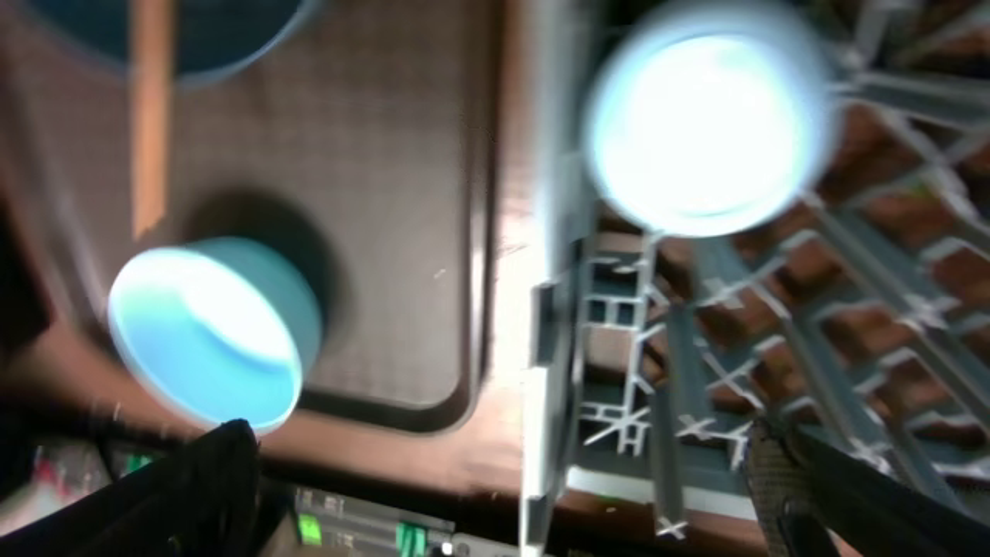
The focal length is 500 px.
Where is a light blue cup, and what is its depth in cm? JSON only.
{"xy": [214, 308], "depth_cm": 32.7}
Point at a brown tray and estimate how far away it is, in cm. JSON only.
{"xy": [331, 146], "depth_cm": 25.9}
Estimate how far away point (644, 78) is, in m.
0.120
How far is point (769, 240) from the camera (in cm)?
22.3
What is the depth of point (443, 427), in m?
0.313
